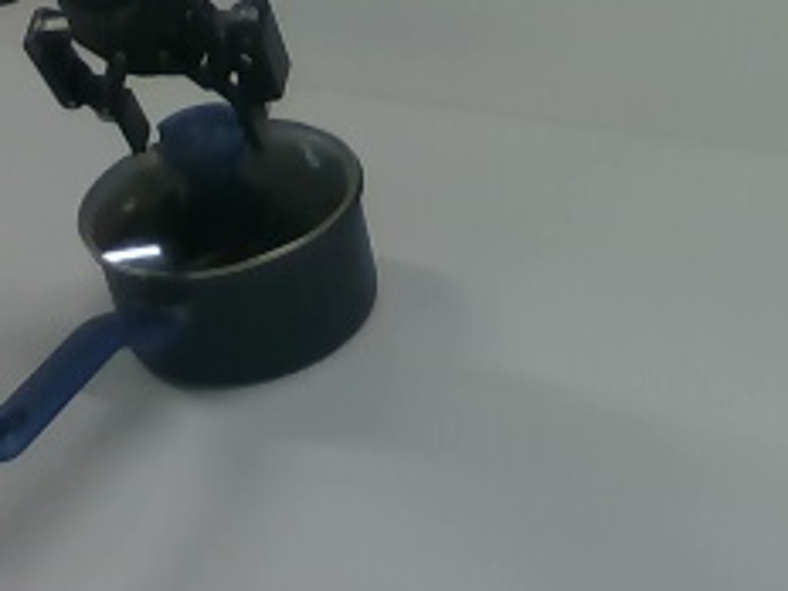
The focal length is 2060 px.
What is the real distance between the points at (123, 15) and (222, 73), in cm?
8.6
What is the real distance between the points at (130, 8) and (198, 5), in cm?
5.0
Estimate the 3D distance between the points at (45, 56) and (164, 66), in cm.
7.2
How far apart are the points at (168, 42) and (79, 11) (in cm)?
6.1
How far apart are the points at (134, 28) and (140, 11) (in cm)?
1.2
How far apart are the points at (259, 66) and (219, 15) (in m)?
0.037
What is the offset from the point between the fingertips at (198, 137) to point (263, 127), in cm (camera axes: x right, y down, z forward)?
4.2, -0.5, -2.4
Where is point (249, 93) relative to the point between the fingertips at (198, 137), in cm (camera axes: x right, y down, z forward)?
3.8, -2.3, -5.1
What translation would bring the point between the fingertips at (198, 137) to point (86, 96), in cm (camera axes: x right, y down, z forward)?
-6.0, -2.3, -3.0
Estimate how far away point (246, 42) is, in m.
1.146
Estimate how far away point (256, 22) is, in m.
1.144
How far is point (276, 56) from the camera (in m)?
1.182
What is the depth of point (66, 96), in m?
1.201
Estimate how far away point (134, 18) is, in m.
1.108
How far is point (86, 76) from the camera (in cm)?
121.0
